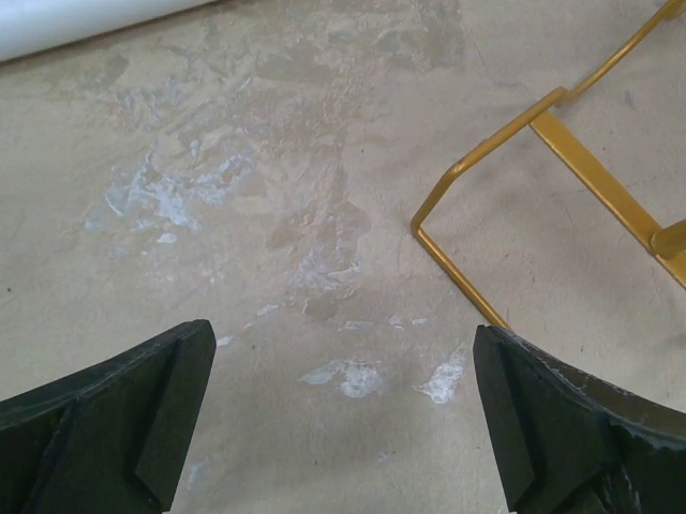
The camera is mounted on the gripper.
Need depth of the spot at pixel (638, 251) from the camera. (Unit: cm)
22.4
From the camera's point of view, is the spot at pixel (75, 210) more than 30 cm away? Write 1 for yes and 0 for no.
0
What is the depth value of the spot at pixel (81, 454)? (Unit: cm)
8.3
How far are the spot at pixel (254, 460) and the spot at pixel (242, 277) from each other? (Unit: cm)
7.6
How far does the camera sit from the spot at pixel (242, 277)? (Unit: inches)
8.1
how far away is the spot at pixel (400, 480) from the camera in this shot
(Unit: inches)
7.3
